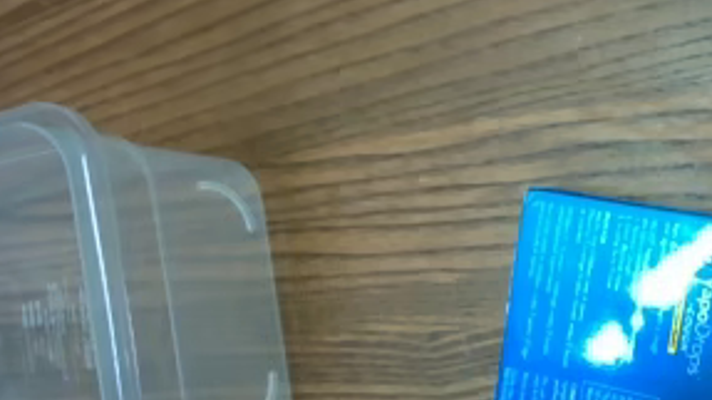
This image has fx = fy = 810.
### Would you say the spot at x=256, y=28 lies more than 60 centimetres from where the camera is? (Y/N)
N

### How far is the spot at x=321, y=349 to the spot at x=162, y=93 (cm)?
12.4 centimetres

### The spot at x=162, y=93 is how far from the camera (cm)?
34.7 centimetres

